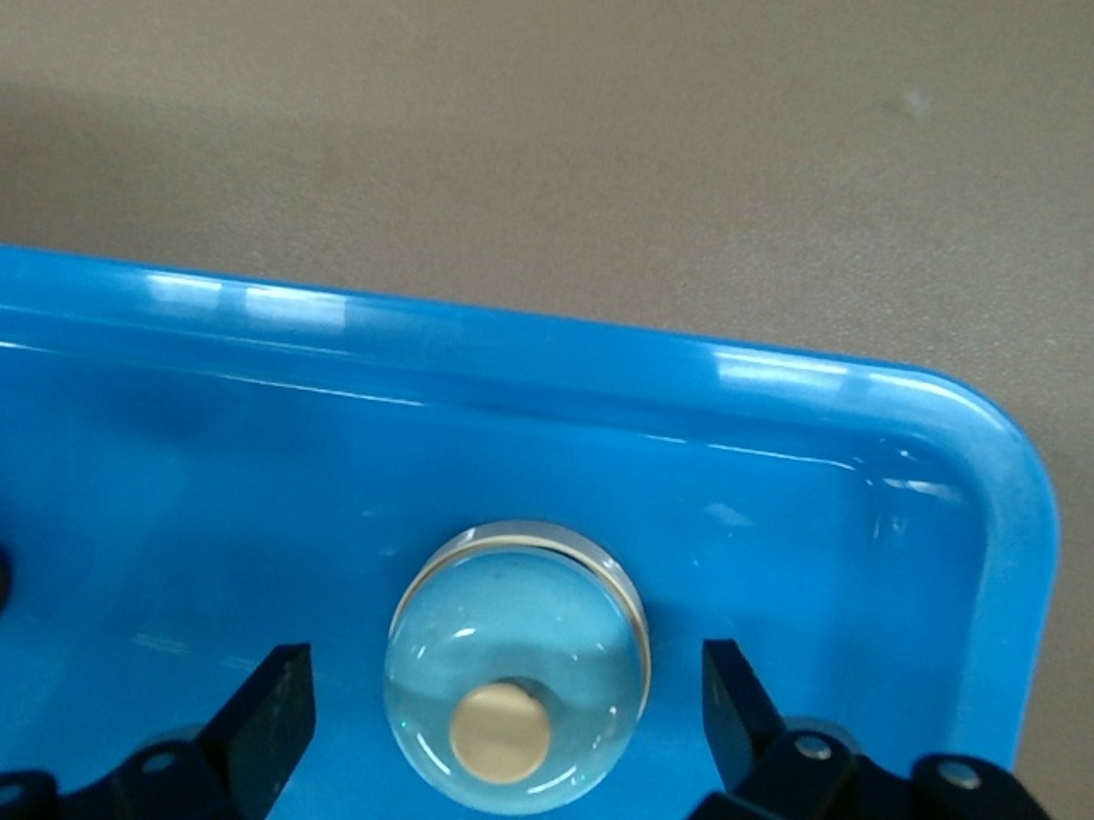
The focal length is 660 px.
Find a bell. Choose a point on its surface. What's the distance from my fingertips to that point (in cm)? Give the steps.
Where the fingertips would meet: pixel (507, 653), depth ≈ 16.4 cm
Bell: pixel (517, 663), depth ≈ 13.5 cm
Forward = object depth − fingertip depth = 13.5 − 16.4 = -2.9 cm
Right of the fingertips ≈ 0.4 cm
Down from the fingertips ≈ -0.8 cm
Total distance = √(forward² + right² + down²) = √((-2.9)² + 0.4² + (-0.8)²) = 3.0 cm
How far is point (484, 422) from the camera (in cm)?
16.4
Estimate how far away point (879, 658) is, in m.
0.15
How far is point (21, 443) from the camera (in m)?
0.17
